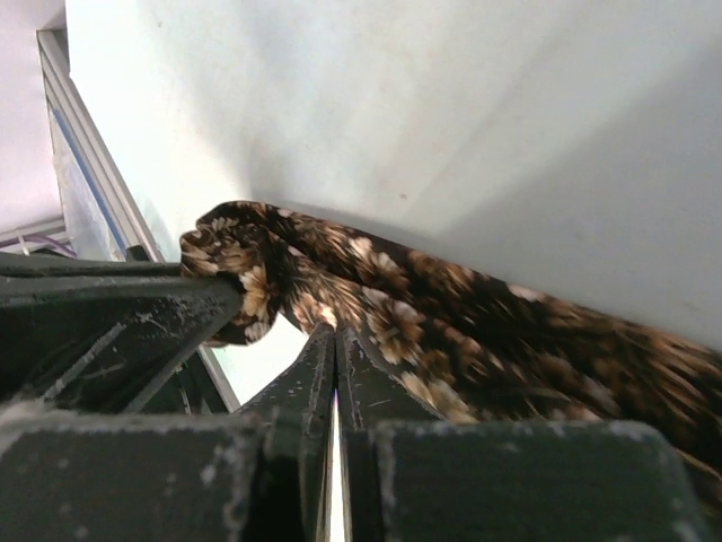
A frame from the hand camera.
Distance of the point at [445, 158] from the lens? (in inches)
4.7 inches
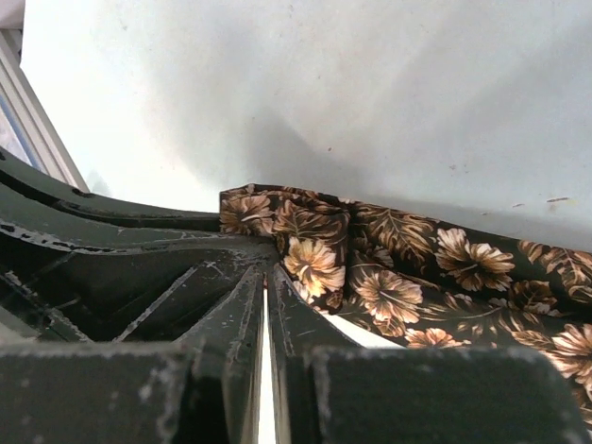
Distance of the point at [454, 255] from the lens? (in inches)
5.5 inches
